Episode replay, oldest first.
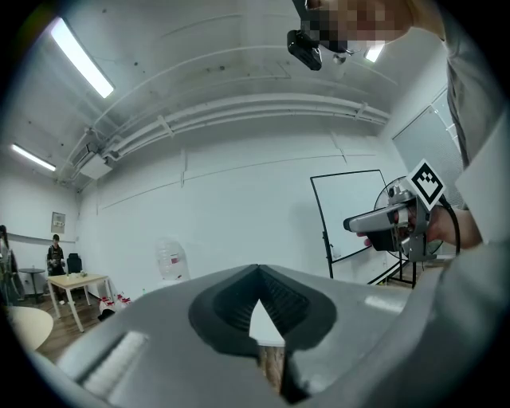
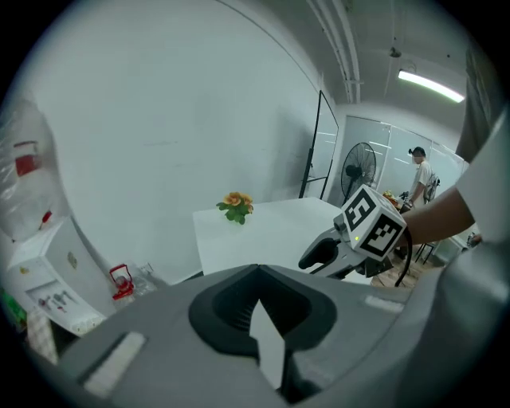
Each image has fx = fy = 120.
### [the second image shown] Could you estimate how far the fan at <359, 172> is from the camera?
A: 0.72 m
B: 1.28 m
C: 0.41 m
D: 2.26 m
B

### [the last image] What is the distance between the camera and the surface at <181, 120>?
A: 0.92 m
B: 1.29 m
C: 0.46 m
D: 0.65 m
C

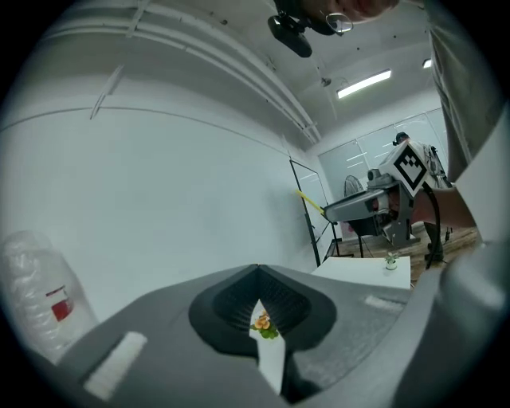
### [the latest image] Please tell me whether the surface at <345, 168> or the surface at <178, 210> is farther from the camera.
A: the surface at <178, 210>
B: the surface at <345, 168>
B

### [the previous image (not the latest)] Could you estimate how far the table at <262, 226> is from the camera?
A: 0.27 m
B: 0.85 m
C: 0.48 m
C

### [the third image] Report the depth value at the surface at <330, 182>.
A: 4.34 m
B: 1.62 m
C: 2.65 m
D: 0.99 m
C

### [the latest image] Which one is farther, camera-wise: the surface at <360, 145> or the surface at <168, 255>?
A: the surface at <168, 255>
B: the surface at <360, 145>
B

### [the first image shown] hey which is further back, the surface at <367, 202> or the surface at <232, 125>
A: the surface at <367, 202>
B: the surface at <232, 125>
B

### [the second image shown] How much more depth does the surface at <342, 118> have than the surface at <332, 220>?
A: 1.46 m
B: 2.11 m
A

